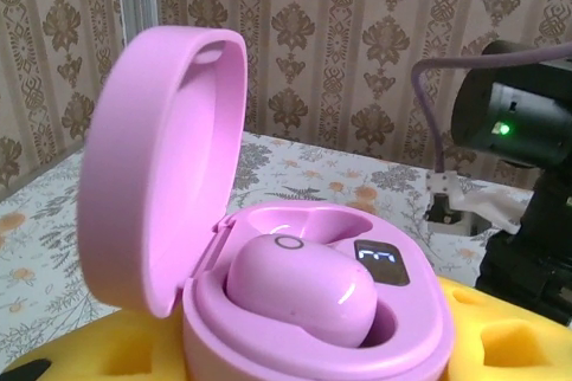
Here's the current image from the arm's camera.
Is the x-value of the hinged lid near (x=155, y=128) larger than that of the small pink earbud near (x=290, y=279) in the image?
no
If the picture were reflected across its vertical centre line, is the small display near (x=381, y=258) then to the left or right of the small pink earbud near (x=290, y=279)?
left
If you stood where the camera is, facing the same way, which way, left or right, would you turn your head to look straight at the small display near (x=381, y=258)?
right
